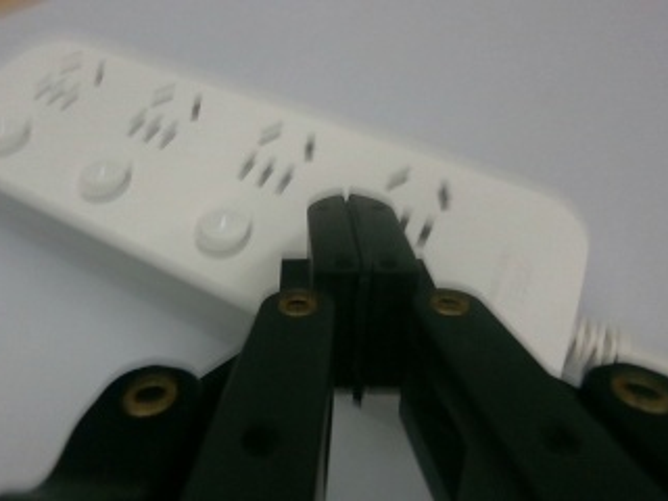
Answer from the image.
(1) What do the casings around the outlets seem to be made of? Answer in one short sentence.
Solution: They seem to be made of smooth plastic.
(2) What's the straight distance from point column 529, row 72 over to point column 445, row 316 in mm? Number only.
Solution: 178
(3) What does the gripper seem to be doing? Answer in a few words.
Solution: Pressing or reaching for a switch
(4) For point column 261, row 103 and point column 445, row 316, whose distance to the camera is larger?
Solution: point column 261, row 103
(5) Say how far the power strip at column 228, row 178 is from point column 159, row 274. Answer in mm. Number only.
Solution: 34
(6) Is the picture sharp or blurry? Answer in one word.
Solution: Blurry
